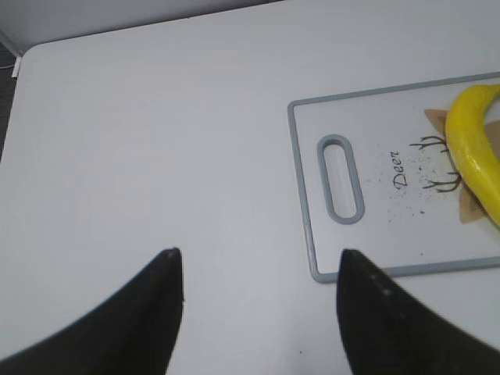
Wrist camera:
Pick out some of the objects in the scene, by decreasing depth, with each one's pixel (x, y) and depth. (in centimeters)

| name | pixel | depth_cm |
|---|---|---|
| white cutting board | [405, 227] | 40.3 |
| yellow banana | [473, 155] | 38.9 |

